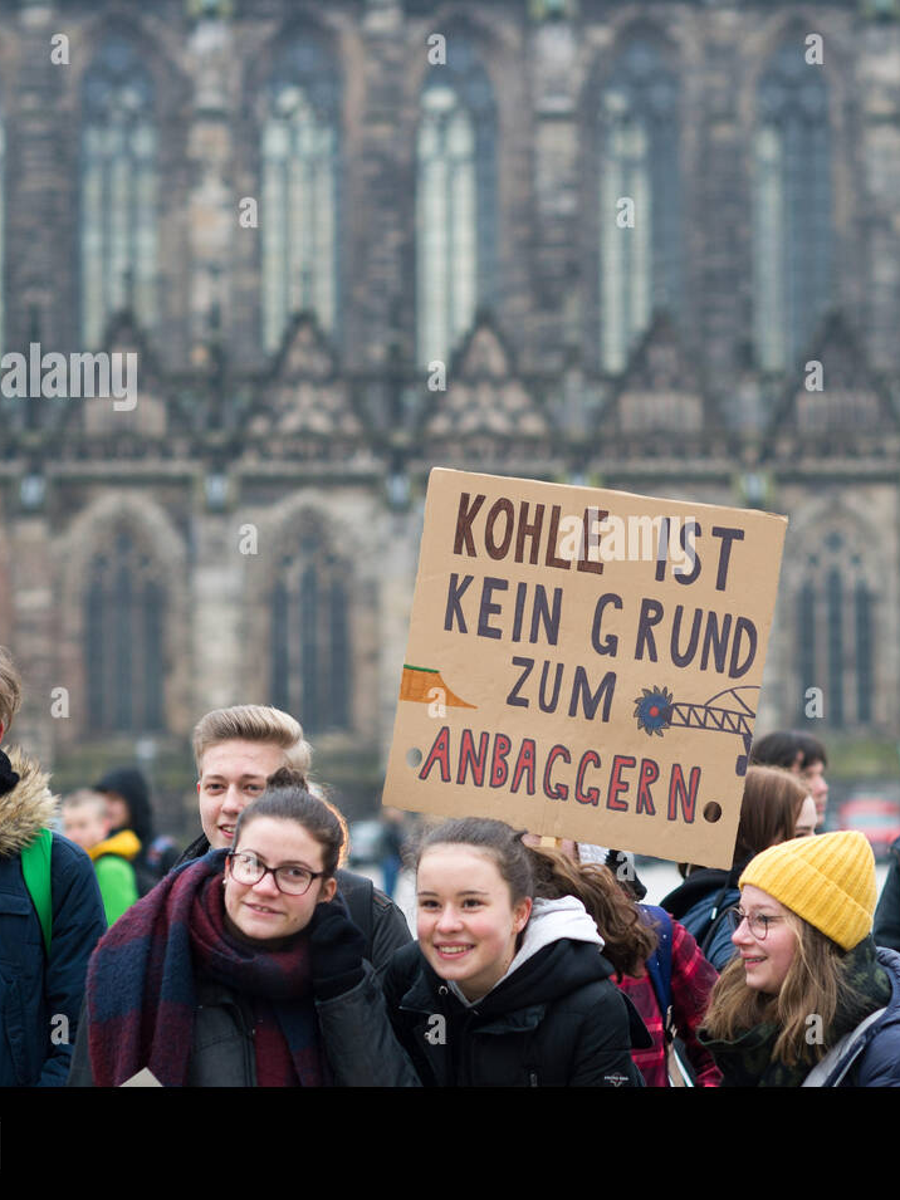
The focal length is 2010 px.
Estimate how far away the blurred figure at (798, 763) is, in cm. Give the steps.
Endpoints: (753, 742), (826, 812)
Physical size: about 34.0 cm
Size in pixels = sqrt((826 - 753)^2 + (812 - 742)^2) = 101 px
Depth = focal length * physical size / size in pixels = 2010 * 34.0 / 101 = 676.6 cm
